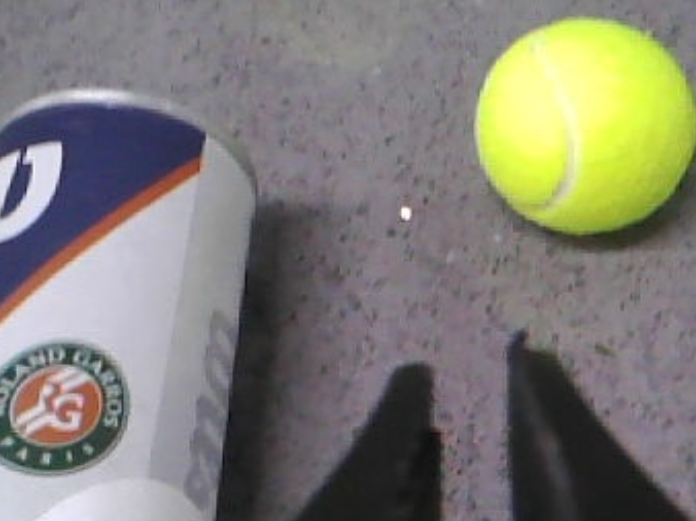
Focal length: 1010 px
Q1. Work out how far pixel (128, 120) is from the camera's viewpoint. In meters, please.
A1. Roughly 0.269 m from the viewpoint.

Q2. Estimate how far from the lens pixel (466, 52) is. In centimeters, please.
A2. It's 37.9 cm away.

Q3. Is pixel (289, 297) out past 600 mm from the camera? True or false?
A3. False

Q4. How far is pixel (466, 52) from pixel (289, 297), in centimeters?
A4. About 12.5 cm.

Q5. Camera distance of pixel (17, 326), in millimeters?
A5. Close to 231 mm.

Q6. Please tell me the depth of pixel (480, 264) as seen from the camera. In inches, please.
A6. 12.5 in from the camera.

